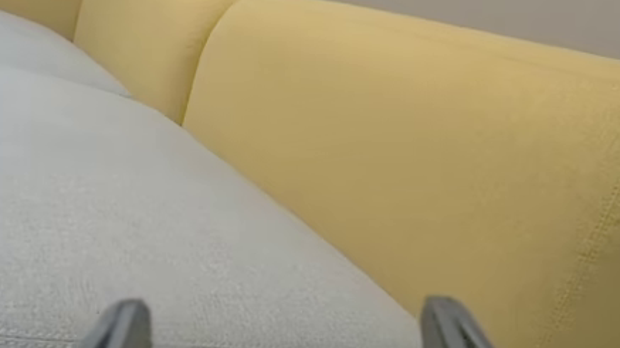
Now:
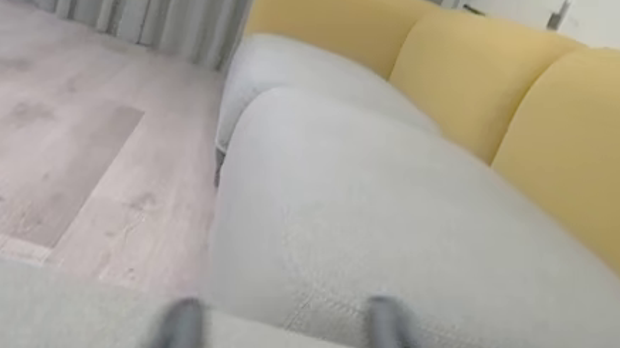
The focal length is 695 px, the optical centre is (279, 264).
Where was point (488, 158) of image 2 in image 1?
[178, 116]
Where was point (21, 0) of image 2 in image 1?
out of view
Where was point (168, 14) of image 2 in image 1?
out of view
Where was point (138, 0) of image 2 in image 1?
out of view
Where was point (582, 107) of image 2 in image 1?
[256, 52]
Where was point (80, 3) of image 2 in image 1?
out of view
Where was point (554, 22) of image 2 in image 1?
out of view
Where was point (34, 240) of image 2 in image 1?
out of view
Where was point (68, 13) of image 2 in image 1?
out of view
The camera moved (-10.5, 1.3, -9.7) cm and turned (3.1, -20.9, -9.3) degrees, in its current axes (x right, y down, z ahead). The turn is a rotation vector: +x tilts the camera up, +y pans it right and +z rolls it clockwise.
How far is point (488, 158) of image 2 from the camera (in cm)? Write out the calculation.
In image 1: (178, 116)
Lens distortion: small
Corrected for the turn = (178, 116) rotated by (-3.1, 20.9, 9.3) degrees = (456, 159)
Disparity in x = 456 - 488 = -32 px
Pixels from centre = 456 - 279 = 177 px
Depth = (focal length · move right - pixels from centre · move ahead) / disparity = (695 · (-10.5) - 177 · (-9.7)) / (-32) = (-7297.5 - (-1716.9)) / (-32) = -5580.6 / (-32) = 174.4 cm
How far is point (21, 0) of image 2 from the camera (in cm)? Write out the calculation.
In image 1: out of view, so can't triangulate
Estimated depth ≈ 348.6 cm
